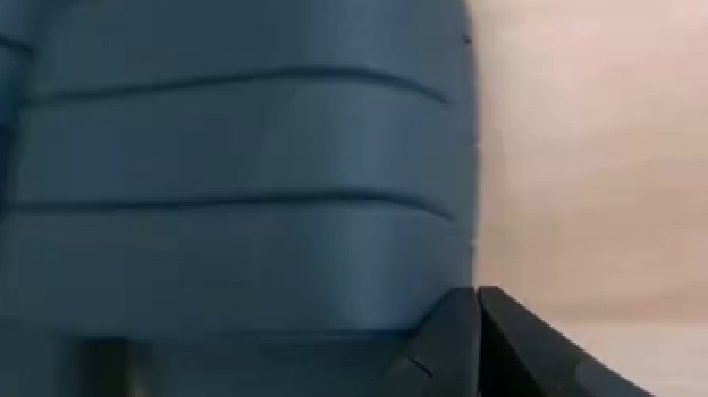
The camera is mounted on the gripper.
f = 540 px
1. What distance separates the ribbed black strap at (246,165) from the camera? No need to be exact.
10 cm
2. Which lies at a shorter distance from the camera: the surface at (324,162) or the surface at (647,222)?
the surface at (324,162)
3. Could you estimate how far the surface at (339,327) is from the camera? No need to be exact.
9 cm
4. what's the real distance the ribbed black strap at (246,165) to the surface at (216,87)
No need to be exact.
2 cm
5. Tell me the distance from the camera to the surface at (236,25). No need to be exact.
11 cm
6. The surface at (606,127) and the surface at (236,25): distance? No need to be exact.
8 cm
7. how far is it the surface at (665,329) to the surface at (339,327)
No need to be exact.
8 cm
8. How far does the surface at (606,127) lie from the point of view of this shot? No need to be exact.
12 cm
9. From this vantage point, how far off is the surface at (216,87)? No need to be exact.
11 cm
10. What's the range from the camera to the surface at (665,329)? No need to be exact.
12 cm
